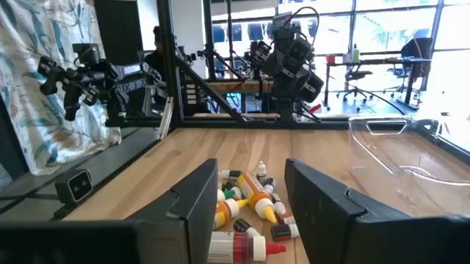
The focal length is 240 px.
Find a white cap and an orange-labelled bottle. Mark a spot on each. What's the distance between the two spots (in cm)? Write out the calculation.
White cap: at (258, 239), depth ≈ 28.6 cm
Orange-labelled bottle: at (258, 197), depth ≈ 36.5 cm
Offset across the image ≈ 3.0 cm
Depth offset = 36.5 - 28.6 = 7.9 cm
Total distance = sqrt(offset across the image^2 + depth offset^2) = sqrt(3.0^2 + 7.9^2) = 8.5 cm
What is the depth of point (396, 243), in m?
0.04
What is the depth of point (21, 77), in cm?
185.9
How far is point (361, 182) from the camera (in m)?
0.44
